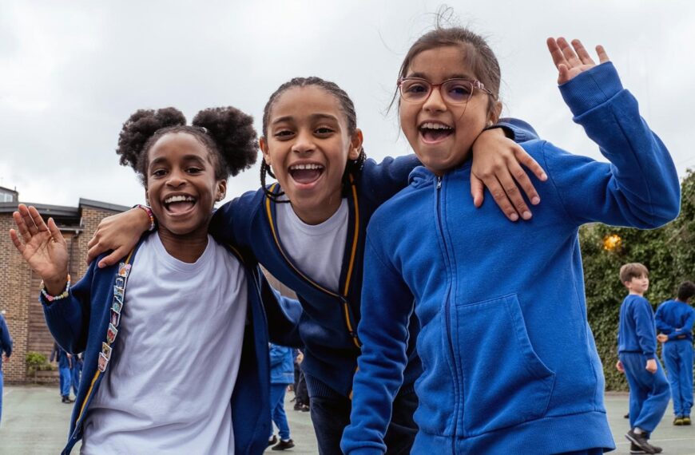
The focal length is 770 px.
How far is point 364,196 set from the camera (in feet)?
9.49

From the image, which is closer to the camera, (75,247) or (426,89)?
(426,89)

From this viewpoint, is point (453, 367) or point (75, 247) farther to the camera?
point (75, 247)

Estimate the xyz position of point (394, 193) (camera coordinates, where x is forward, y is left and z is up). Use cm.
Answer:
(289, -18, 13)

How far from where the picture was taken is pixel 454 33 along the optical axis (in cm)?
234

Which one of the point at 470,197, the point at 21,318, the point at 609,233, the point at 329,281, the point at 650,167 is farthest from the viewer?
the point at 21,318

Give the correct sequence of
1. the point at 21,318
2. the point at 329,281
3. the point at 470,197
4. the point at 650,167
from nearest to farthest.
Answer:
the point at 650,167, the point at 470,197, the point at 329,281, the point at 21,318

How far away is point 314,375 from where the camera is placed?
321 centimetres

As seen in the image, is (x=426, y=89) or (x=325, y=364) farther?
(x=325, y=364)

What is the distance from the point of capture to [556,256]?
200cm

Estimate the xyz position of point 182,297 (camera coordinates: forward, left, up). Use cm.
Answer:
(293, 63, -27)

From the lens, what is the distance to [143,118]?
11.2ft

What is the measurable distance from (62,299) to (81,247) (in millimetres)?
24540

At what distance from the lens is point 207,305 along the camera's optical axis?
117 inches

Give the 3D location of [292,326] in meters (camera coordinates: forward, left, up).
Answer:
(3.31, 0.23, -0.42)

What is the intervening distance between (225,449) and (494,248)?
146 centimetres

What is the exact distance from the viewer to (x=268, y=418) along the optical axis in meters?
3.04

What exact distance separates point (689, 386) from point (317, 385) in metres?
8.81

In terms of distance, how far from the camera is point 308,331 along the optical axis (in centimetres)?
315

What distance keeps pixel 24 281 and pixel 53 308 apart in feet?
82.0

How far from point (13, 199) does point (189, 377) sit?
4305cm

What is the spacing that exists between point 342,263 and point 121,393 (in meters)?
0.96

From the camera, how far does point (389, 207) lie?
243cm
